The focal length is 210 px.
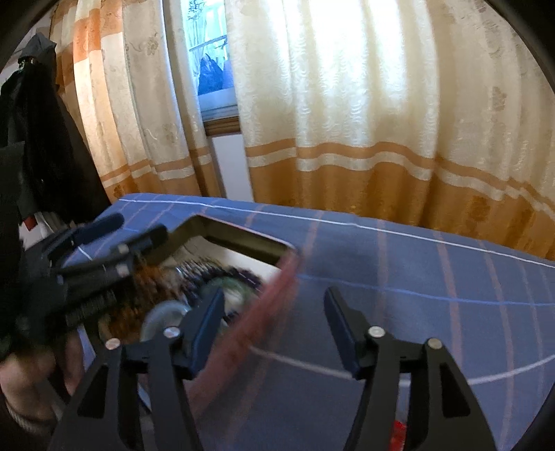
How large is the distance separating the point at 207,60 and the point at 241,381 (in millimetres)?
1560

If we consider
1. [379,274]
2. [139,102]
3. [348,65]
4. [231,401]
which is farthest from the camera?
[139,102]

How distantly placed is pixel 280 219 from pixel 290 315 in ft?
0.465

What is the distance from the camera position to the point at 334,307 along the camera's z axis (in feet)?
0.304

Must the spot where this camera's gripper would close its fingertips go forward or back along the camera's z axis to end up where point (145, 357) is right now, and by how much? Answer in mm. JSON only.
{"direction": "back", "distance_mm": 70}

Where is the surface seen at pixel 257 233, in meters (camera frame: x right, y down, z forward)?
(-0.013, -0.003, 0.214)

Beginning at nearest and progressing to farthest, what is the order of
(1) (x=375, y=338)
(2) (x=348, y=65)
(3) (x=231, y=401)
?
(1) (x=375, y=338), (3) (x=231, y=401), (2) (x=348, y=65)

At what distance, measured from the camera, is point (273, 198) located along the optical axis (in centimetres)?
69.8

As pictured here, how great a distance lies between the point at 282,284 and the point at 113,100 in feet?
3.236

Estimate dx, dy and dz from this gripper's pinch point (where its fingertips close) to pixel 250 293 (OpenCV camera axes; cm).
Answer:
(-2.1, 1.9, 7.4)

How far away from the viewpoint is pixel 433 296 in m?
0.169

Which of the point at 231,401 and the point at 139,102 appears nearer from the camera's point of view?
the point at 231,401

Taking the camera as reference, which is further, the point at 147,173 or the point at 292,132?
the point at 147,173

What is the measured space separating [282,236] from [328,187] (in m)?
0.386

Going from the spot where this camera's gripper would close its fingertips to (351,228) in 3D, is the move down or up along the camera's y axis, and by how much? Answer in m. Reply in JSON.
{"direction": "up", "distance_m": 0.047}

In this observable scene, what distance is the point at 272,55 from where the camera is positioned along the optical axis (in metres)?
0.423

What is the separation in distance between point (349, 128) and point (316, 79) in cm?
14.8

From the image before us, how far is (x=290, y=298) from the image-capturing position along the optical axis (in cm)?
20.3

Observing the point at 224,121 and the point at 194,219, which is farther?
the point at 224,121

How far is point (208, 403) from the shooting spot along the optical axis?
0.127 meters

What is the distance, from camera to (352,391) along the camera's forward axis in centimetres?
12.5

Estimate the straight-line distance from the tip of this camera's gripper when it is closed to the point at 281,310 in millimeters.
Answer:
74

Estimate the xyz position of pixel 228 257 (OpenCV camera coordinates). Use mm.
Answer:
(-51, 25, 251)

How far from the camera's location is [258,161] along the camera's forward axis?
1.998 feet

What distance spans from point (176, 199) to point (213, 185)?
41.4 cm

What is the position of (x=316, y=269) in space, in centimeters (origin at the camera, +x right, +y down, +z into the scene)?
(4.9, 3.5, 22.4)

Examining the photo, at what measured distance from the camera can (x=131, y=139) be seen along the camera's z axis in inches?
27.58
